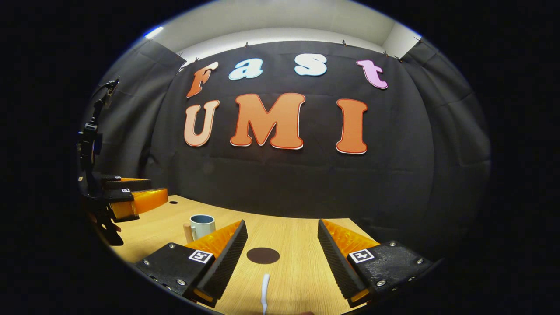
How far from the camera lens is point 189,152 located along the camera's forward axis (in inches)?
29.58

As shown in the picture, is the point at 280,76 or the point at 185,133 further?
the point at 185,133

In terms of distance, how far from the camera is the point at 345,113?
0.590 meters

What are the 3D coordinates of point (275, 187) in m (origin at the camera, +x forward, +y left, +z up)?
(0.663, 0.031, -0.144)

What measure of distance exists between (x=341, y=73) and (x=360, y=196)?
2.492 ft

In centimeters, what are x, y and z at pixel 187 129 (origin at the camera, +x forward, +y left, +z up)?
(75.0, 61.9, 24.1)

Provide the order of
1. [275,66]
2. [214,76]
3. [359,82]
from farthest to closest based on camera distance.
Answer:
[214,76] → [275,66] → [359,82]

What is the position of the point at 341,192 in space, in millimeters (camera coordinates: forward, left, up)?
(614, -288, -168)

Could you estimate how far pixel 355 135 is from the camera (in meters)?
0.587

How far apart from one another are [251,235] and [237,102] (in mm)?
719

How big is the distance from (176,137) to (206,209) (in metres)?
0.611

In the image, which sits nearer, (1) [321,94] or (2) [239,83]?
(1) [321,94]

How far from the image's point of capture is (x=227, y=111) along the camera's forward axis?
692 millimetres

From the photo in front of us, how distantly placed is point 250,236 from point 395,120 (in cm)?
92.0

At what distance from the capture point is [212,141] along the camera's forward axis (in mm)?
717

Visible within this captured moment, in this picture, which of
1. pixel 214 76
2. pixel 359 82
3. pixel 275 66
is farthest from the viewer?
pixel 214 76

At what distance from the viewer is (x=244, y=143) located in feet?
2.234

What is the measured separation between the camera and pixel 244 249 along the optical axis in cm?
32.8

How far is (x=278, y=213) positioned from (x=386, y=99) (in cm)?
93.1

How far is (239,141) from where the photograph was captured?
26.97 inches

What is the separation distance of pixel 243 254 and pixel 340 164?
1.845 ft

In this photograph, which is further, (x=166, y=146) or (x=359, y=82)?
(x=166, y=146)

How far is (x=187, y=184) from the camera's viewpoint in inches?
29.83
